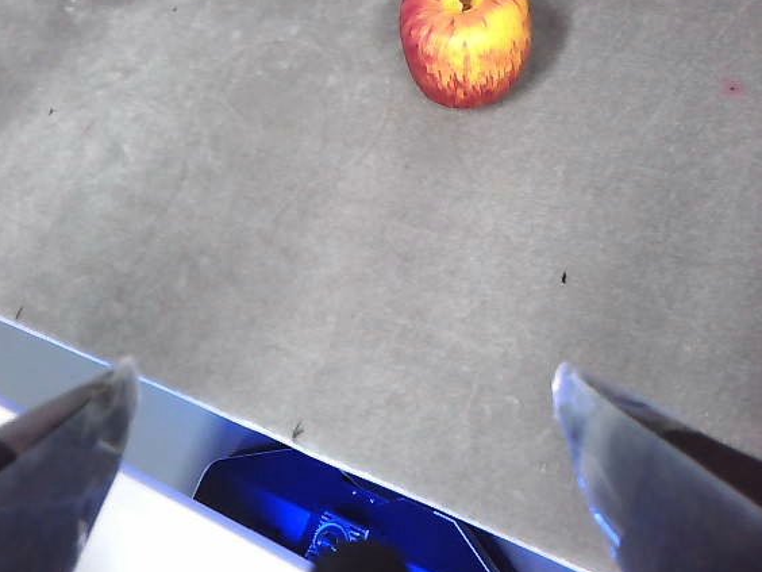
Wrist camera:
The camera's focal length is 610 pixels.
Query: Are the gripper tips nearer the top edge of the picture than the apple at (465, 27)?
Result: no
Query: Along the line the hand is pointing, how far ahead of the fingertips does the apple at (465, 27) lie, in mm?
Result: 210 millimetres
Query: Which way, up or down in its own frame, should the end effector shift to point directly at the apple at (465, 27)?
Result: up
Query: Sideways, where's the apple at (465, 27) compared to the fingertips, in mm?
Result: 57 millimetres right
